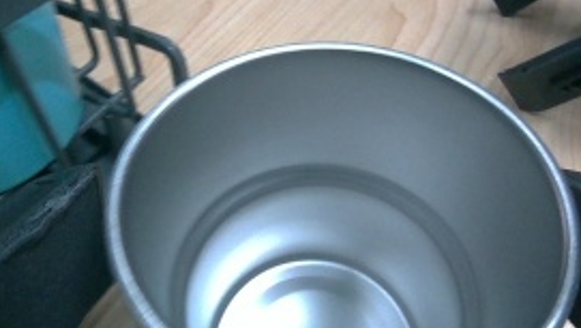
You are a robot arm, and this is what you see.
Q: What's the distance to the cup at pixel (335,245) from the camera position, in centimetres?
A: 13.8 cm
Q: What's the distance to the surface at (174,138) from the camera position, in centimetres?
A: 8.8 cm
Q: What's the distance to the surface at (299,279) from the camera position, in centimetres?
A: 14.0 cm
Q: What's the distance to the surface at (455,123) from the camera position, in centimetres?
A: 10.5 cm
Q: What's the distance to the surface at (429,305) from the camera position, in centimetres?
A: 12.4 cm
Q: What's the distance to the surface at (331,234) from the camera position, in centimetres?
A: 13.6 cm
